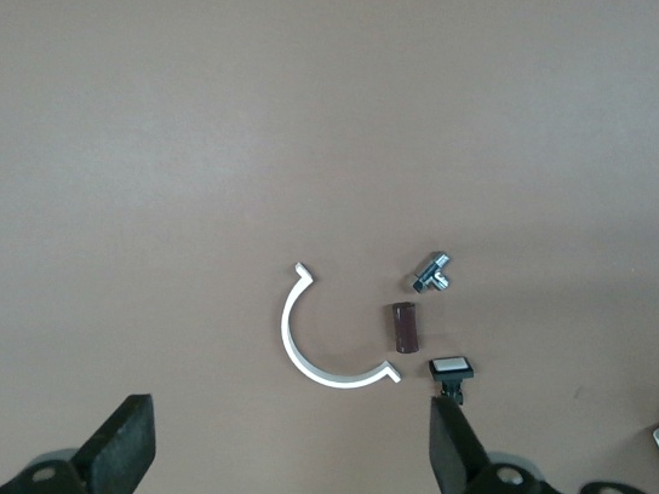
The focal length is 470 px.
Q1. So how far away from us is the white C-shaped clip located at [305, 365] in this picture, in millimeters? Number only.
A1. 612

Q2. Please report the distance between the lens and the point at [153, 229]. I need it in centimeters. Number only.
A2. 61

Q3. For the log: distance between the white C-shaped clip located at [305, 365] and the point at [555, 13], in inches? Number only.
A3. 21

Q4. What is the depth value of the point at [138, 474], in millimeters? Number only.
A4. 137

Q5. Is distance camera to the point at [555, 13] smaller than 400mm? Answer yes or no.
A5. no

